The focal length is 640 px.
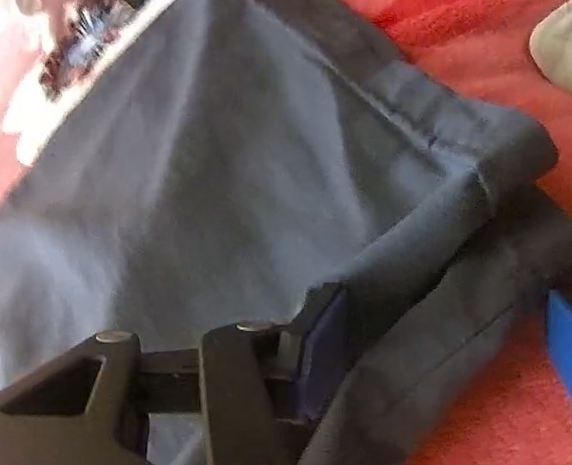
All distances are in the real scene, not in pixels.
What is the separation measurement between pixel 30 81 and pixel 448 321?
0.463 m

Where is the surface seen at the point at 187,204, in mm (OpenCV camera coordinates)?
(-39, -10, 249)

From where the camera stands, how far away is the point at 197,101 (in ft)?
0.908

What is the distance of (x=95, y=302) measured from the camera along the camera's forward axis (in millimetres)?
248

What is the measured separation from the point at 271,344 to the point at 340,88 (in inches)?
5.82

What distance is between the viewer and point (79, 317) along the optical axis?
0.254m

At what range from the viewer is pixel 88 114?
355 millimetres

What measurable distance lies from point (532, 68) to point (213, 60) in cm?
14.3

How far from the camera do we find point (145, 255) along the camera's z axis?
245 millimetres

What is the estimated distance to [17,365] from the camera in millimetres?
258

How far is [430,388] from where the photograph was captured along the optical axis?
152mm

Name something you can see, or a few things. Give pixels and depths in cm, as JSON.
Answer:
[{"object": "grey garment", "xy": [235, 154], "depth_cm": 25.2}]

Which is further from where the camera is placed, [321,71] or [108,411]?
[321,71]

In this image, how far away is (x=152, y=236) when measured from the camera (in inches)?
9.75

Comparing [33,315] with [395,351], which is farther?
[33,315]

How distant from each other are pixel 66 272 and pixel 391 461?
0.576 ft

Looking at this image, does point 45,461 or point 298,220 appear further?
point 298,220

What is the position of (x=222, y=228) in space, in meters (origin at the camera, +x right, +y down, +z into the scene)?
(-0.023, -0.001, 0.237)
